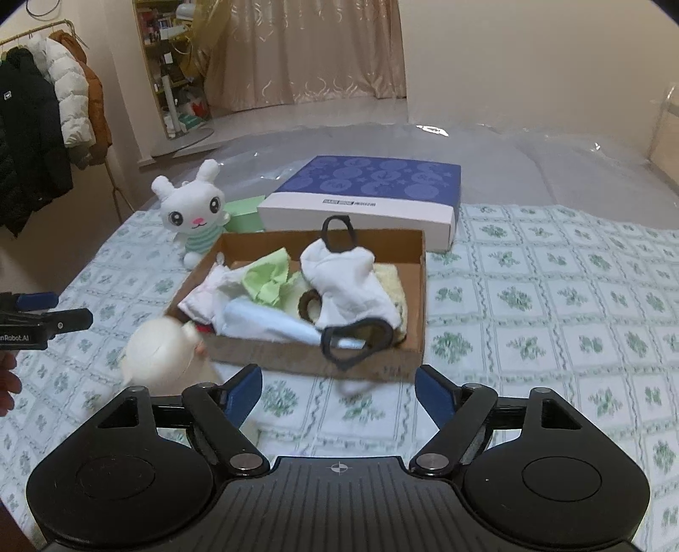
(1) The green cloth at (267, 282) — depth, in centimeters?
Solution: 41 centimeters.
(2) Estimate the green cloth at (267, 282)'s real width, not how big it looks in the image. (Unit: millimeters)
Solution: 62 millimeters.
